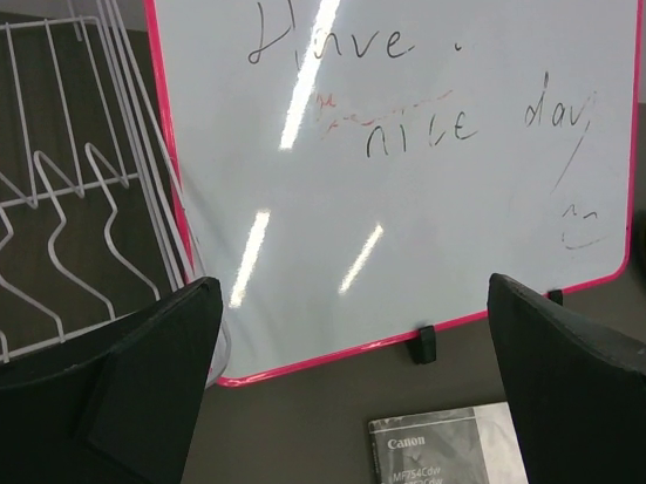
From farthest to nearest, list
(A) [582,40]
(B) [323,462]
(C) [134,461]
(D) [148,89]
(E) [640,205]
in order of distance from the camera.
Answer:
(E) [640,205] → (D) [148,89] → (A) [582,40] → (B) [323,462] → (C) [134,461]

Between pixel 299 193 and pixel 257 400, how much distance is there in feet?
0.496

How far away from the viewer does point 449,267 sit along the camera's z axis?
0.363 metres

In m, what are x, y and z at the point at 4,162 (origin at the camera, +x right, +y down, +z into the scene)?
(-0.247, -0.062, 0.365)

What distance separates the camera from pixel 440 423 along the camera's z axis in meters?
0.352

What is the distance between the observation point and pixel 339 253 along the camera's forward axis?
1.076 ft

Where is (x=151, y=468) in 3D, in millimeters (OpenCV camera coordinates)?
(-37, 50, 103)

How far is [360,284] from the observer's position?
33.8 centimetres

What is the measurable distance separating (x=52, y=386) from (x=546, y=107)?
0.397 metres

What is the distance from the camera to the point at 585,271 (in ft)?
1.379

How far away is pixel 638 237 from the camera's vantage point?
1.701ft

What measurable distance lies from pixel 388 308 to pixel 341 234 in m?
0.071

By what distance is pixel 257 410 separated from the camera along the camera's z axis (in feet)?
1.086

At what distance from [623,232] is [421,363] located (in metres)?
0.249

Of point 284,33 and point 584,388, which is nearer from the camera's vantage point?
point 584,388

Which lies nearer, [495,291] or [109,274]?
[495,291]

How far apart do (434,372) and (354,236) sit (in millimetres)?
141

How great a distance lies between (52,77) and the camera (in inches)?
16.09

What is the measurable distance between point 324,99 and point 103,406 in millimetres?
255

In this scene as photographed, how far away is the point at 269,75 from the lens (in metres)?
0.288

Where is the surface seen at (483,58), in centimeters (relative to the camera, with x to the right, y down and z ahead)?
(12.3, -14.1, 33.8)

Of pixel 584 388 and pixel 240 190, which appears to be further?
pixel 240 190

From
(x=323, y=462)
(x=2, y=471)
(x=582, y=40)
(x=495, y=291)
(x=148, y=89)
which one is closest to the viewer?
(x=2, y=471)
